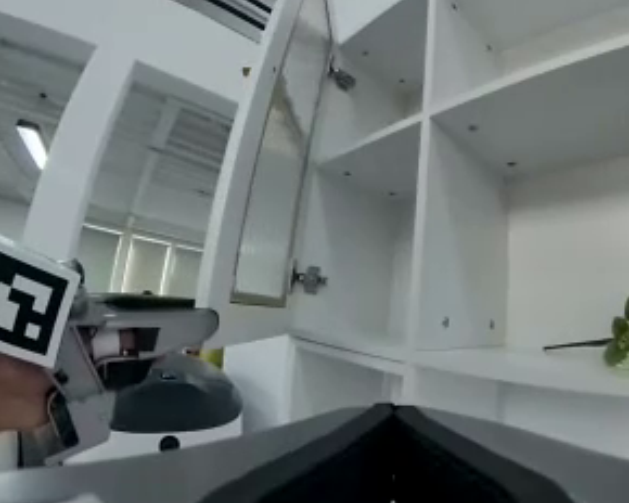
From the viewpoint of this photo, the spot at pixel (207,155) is 262.6 centimeters away.
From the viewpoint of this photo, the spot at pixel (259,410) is 113.8 centimeters away.
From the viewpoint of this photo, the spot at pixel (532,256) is 44.2 centimeters away.
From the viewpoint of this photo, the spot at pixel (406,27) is 57.6 centimeters away.
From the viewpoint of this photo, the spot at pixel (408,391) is 34.2 centimeters away.
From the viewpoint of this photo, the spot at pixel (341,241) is 64.9 centimeters away.
